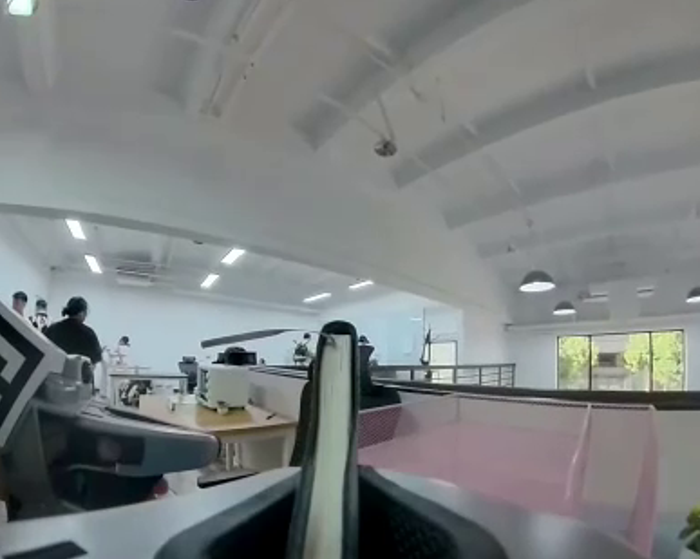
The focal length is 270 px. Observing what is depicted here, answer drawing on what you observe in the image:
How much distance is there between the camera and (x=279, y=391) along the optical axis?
1476 mm

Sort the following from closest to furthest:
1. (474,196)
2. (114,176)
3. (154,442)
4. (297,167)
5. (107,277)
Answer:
(154,442)
(114,176)
(297,167)
(474,196)
(107,277)

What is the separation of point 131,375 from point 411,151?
18.022ft

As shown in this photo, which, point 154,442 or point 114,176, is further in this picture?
point 114,176

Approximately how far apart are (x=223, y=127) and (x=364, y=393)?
2987mm

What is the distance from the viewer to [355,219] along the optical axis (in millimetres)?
3483

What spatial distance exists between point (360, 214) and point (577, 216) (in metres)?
3.142

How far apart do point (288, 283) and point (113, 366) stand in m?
3.912

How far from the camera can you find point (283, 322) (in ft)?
17.352

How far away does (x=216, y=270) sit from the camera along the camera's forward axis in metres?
5.046

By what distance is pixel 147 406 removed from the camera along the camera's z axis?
4.202 feet

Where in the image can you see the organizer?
[523, 442]

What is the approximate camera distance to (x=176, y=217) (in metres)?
2.225

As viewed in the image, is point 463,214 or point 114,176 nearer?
point 114,176

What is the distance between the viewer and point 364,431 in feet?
0.939

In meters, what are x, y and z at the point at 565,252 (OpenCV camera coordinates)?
(3.598, -0.599, 4.000)

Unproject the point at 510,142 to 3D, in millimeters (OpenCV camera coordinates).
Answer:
(1810, -1634, 2829)

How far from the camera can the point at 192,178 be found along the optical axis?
93.70 inches
